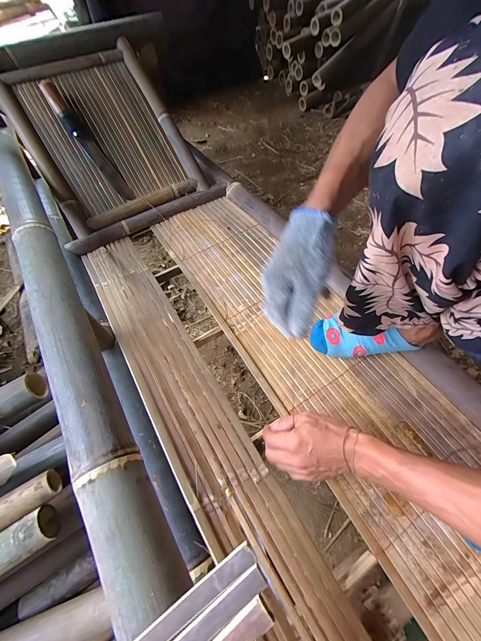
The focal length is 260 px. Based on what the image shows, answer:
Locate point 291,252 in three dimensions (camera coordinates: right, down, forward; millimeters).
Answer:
(55, -73, 281)

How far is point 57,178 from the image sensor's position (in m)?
0.69

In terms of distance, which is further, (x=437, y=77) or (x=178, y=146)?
(x=178, y=146)

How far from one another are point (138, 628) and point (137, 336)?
1.389ft

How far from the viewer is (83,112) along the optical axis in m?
0.72

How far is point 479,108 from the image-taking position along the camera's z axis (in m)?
0.14

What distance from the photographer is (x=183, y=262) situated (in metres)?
0.67

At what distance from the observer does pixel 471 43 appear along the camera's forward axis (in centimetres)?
15.2

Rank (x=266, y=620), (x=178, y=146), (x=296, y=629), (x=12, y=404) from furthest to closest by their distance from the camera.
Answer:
1. (x=178, y=146)
2. (x=12, y=404)
3. (x=296, y=629)
4. (x=266, y=620)

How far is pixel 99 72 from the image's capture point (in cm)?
74.9

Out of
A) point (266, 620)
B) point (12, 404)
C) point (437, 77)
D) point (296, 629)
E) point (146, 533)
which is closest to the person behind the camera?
point (437, 77)

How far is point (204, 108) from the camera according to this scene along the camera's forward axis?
1.86 meters

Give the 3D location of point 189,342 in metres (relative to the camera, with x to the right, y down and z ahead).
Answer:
(-0.106, 0.045, 0.543)

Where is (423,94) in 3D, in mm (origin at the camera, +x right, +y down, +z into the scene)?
(115, -143, 166)

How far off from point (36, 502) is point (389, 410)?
23.96 inches

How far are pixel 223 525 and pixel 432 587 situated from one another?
0.28 meters

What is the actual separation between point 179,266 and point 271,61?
7.061 feet

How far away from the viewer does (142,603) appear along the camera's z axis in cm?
23.0

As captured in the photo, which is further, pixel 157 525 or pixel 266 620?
pixel 157 525

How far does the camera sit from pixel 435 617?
327 millimetres

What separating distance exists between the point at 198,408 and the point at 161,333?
0.604ft

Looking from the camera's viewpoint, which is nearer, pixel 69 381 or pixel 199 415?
pixel 69 381

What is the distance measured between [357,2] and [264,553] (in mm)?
2450
